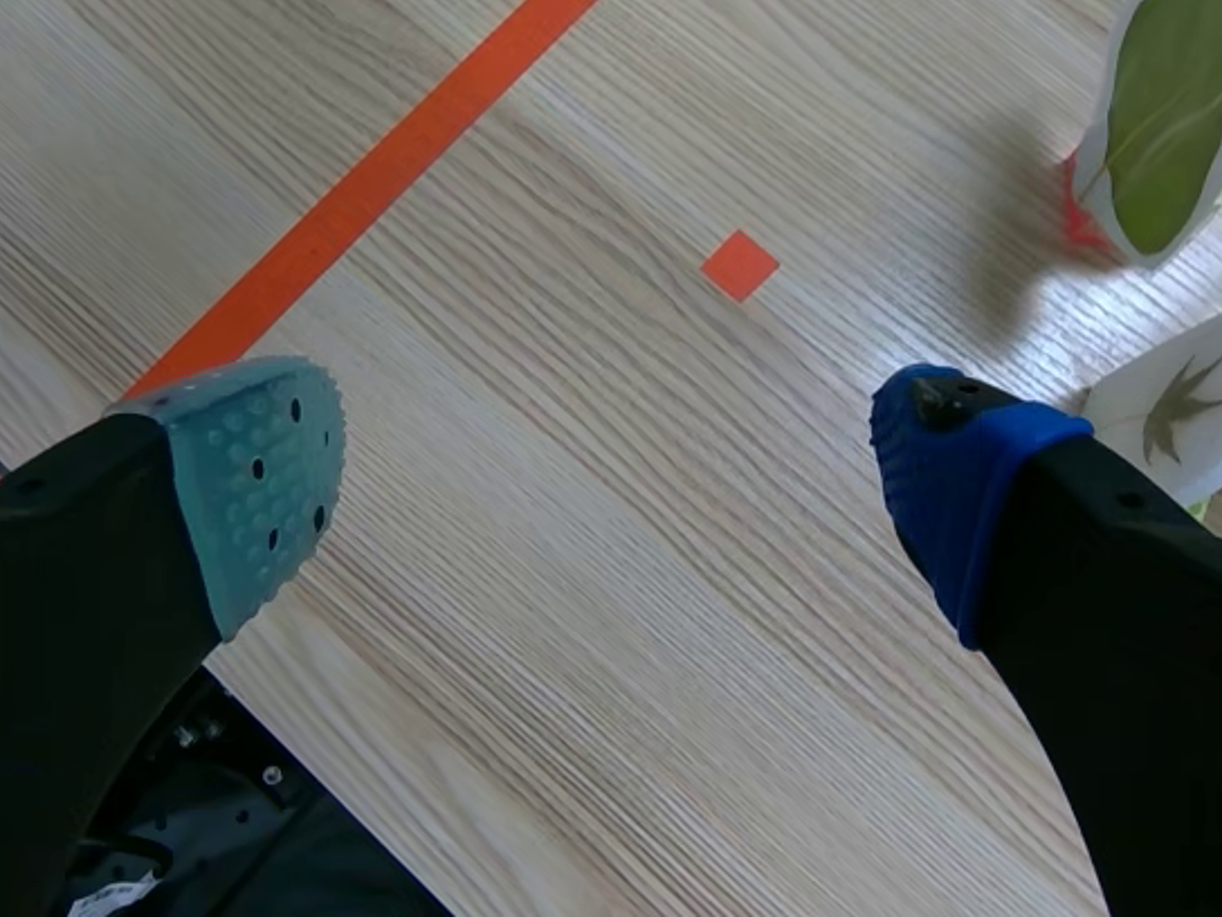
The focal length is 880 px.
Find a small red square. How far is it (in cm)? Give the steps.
Position in the image: (737, 266)
Endpoints: (721, 247), (759, 285)
Size in the image = sqrt((759 - 721)^2 + (285 - 247)^2) = 54 px
Physical size: about 1.9 cm
Distance from the camera = focal length * physical size / size in the image = 880 * 1.9 / 54 = 31.0 cm
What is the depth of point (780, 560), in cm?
28.8
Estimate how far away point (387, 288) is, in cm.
30.3
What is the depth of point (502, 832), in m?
0.27
